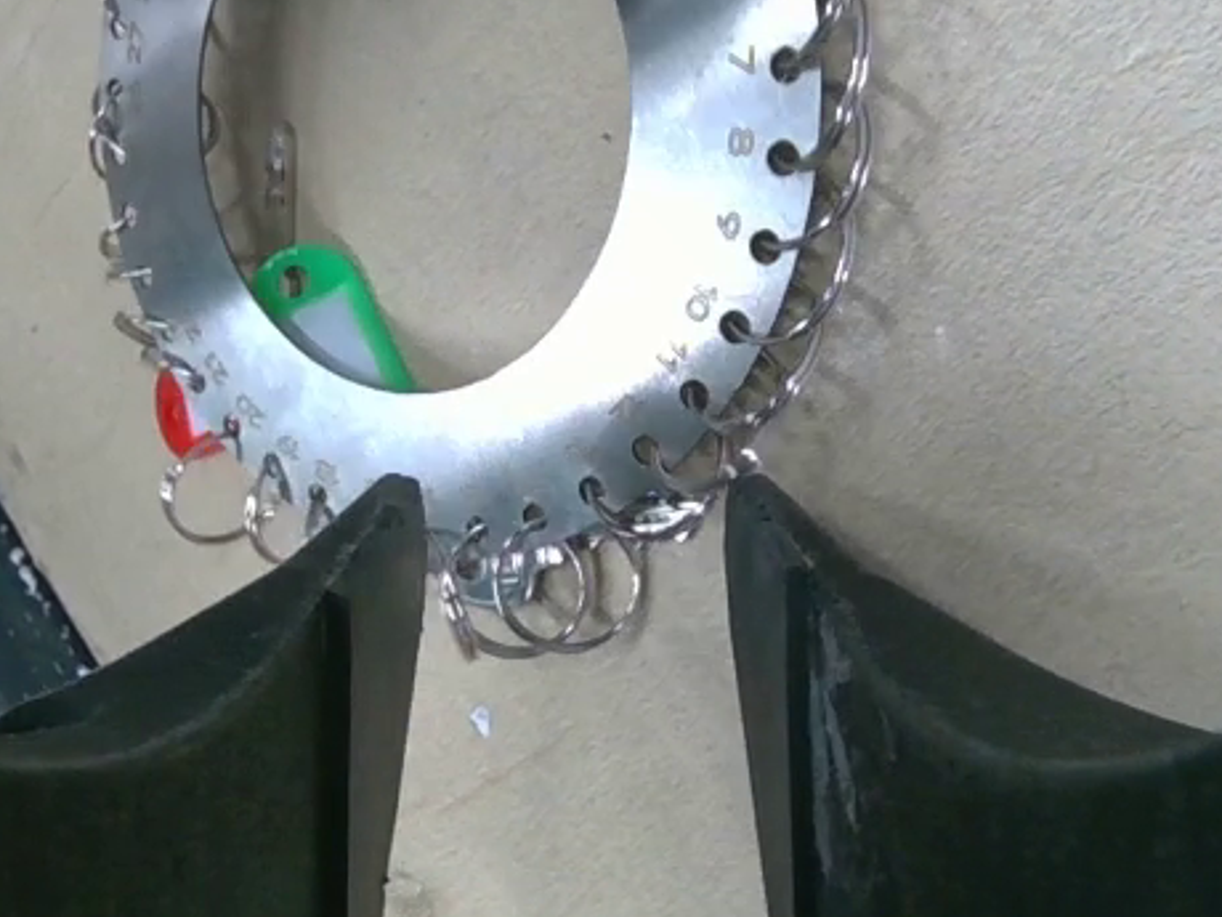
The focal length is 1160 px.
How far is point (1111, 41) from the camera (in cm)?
12.7
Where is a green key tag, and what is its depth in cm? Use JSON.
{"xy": [312, 293], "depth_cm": 20.4}
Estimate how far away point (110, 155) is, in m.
0.219
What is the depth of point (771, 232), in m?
0.150
